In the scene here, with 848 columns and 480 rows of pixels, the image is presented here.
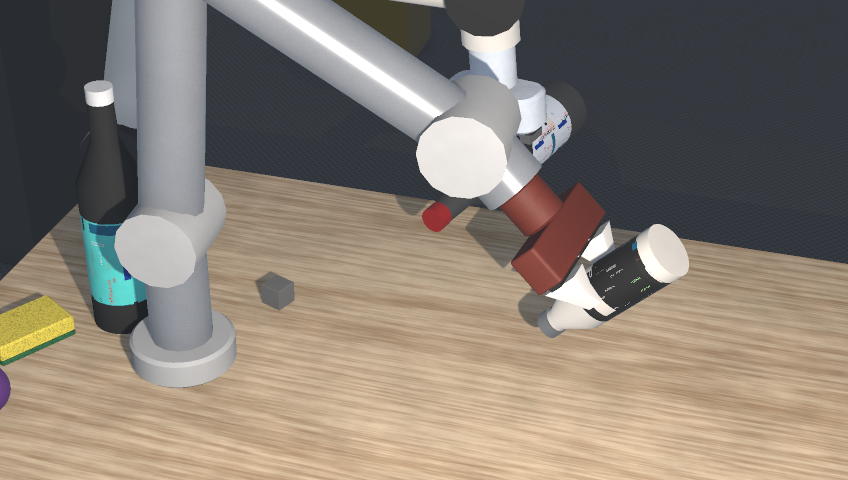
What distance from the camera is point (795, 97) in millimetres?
4304

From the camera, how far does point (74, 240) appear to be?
173.3cm

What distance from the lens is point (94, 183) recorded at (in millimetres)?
1461

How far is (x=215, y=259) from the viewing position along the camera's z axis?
5.577 ft

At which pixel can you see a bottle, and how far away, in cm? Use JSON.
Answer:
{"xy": [622, 280], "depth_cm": 131.1}

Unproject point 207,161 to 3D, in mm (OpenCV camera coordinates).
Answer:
(-631, -229, 3881)

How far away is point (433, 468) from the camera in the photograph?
1370 mm

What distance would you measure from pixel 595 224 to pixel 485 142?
168 mm

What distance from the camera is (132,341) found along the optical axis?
1491 millimetres

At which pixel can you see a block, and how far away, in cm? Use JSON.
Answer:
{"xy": [278, 292], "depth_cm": 159.1}

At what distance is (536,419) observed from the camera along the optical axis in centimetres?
143.9

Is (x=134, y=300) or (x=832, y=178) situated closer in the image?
(x=134, y=300)

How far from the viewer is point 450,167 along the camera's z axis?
1302mm

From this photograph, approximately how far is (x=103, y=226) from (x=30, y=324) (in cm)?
15.4

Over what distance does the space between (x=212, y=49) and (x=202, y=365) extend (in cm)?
322.8

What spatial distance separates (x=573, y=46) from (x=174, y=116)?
3435mm

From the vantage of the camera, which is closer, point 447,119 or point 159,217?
point 447,119

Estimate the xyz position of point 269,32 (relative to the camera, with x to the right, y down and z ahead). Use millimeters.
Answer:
(-146, -196, 1261)
